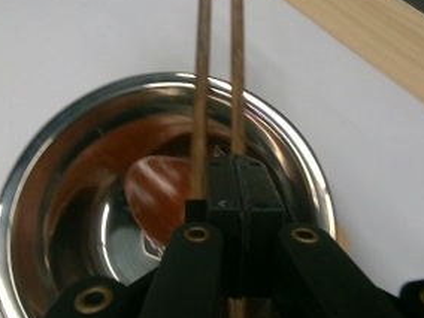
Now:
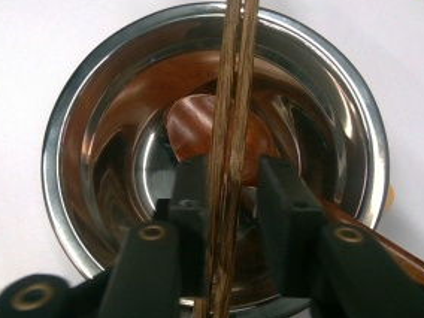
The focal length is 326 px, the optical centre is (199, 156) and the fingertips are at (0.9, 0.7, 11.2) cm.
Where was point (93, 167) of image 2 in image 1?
[48, 244]
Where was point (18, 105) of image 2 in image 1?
out of view
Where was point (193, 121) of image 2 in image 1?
[150, 183]
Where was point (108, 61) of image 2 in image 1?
[63, 132]
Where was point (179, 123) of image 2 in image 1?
[137, 185]
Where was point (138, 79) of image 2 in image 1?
[94, 146]
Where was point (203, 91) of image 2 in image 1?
[160, 153]
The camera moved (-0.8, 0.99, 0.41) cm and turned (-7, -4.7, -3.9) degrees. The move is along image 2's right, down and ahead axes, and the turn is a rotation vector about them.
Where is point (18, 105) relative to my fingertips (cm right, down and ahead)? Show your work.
In image 1: out of view, so can't triangulate
Depth: about 19.6 cm
Right of the camera = (x - centre x) * depth / focal length = (18 - 199) * 19.6 / 326 = -10.9 cm
Down from the camera = (y - centre y) * depth / focal length = (105 - 156) * 19.6 / 326 = -3.1 cm
Offset = (right, down, depth) - fingertips = (-10.9, -3.1, 19.6) - (0.9, 0.7, 11.2) = (-11.8, -3.8, 8.4) cm
If I closed now, would that point be between the fingertips? no
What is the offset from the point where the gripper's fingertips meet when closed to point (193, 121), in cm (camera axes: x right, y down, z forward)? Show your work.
In image 1: (150, 183)
Lens distortion: small
With the camera's turn undone = (150, 183) rotated by (7, 4.7, 3.9) degrees = (177, 141)
Parallax in y = 141 - 121 = 20 px
Pixels from centre = 141 - 156 = -15 px
Depth = (focal length * move down - pixels from centre * move ahead) / parallax = (326 * 0.99 - (-15) * 0.41) / 20 = (322.74 - (-6.15)) / 20 = 328.89 / 20 = 16.4 cm
Right of the camera = (x - centre x) * depth / focal length = (193 - 199) * 16.4 / 326 = -0.3 cm
Down from the camera = (y - centre y) * depth / focal length = (121 - 156) * 16.4 / 326 = -1.8 cm
Offset = (right, down, depth) - fingertips = (-0.3, -1.8, 16.4) - (0.9, 0.7, 11.2) = (-1.2, -2.5, 5.2) cm
If I closed now, would that point be between the fingertips? no
